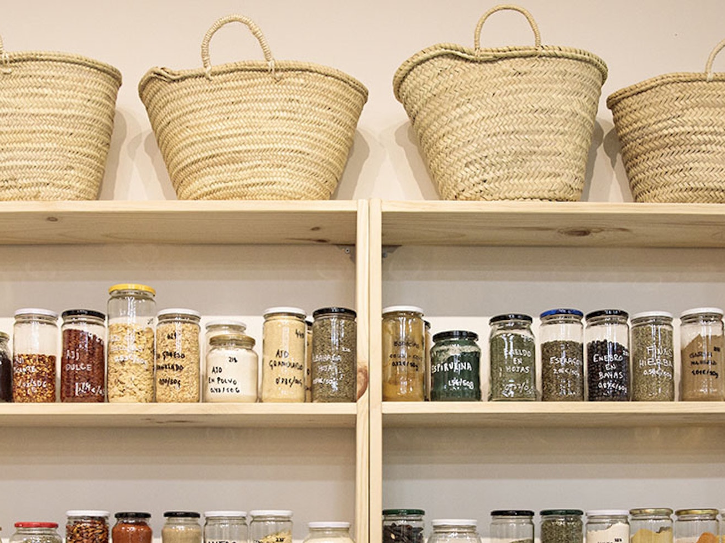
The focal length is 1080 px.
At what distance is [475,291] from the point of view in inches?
85.0

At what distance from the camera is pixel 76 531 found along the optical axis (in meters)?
1.84

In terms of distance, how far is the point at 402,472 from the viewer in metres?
2.09

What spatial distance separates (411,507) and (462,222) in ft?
1.84

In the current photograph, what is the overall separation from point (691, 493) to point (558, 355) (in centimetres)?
47

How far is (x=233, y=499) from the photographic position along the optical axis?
6.83 feet

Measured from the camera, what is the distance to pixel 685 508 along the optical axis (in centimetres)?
208

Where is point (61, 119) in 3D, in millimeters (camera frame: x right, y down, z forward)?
(-546, -276, 1948)

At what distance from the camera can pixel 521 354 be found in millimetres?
1881

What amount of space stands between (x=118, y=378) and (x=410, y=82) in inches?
29.8

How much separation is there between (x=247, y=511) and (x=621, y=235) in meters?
0.90

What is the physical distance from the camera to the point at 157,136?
2.05 metres

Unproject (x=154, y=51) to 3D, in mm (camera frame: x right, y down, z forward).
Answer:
(-437, -463, 2258)

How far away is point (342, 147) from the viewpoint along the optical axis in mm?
2012

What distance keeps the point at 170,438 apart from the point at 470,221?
2.36 ft

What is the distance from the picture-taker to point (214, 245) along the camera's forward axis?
216 centimetres

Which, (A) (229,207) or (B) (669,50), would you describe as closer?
(A) (229,207)

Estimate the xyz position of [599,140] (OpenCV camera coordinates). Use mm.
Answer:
(490, -272, 2227)

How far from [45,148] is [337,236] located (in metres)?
0.57

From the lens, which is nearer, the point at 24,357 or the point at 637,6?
the point at 24,357
